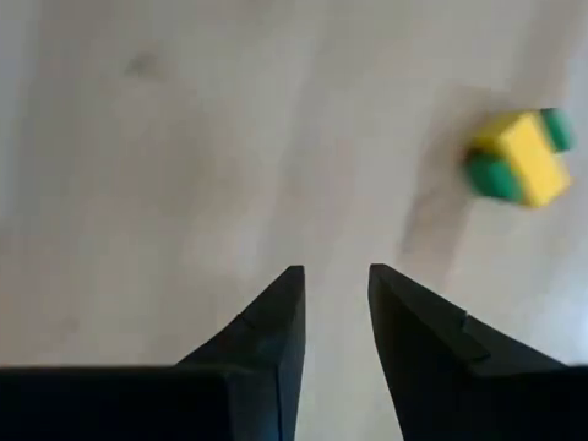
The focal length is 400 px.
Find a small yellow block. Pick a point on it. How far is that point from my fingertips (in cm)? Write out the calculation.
Where the fingertips would meet: at (330, 289), depth ≈ 10.9 cm
Small yellow block: at (511, 139), depth ≈ 24.5 cm
Forward = object depth - fingertip depth = 24.5 - 10.9 = 13.6 cm
Right of the fingertips ≈ 12.6 cm
Down from the fingertips ≈ -7.0 cm
Straight-line distance = √(forward² + right² + down²) = √(13.6² + 12.6² + (-7.0)²) = 19.8 cm
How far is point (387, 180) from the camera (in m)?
0.262
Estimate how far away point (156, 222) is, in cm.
22.8
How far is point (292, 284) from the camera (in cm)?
9.0
